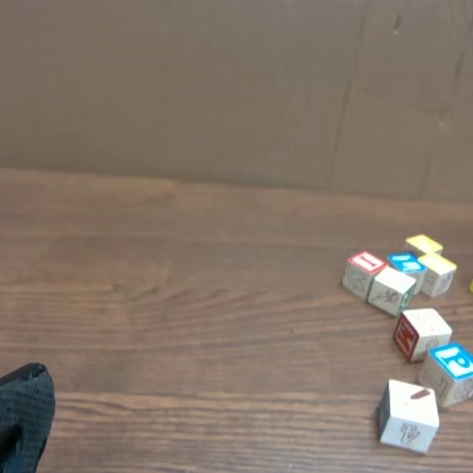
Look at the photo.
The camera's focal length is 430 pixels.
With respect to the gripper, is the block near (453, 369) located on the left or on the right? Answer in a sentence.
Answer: Relative to the end effector, the block near (453, 369) falls on the right.
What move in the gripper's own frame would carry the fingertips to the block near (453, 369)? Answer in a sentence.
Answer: The fingertips will meet the block near (453, 369) after a gripper-frame move of 13.0cm right, 14.3cm down and 15.7cm forward.
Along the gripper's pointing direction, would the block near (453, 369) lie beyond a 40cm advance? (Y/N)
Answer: N.
